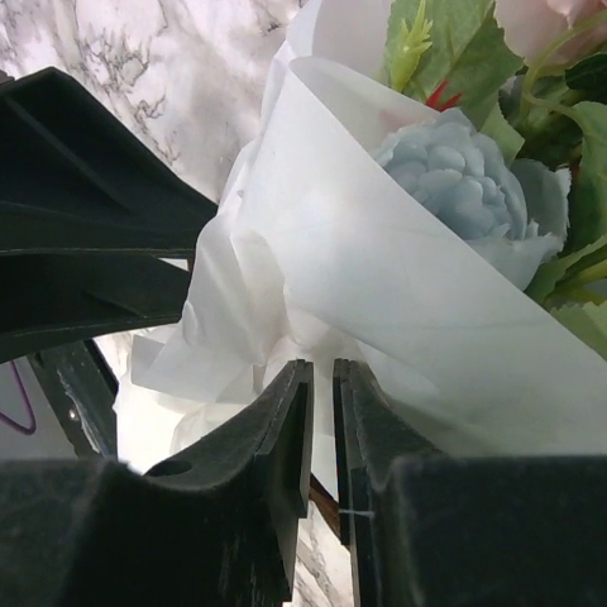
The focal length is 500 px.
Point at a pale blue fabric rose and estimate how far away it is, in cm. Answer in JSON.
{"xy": [506, 211], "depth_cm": 11.2}
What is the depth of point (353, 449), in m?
0.082
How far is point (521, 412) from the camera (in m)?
0.110
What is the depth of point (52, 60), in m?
0.353
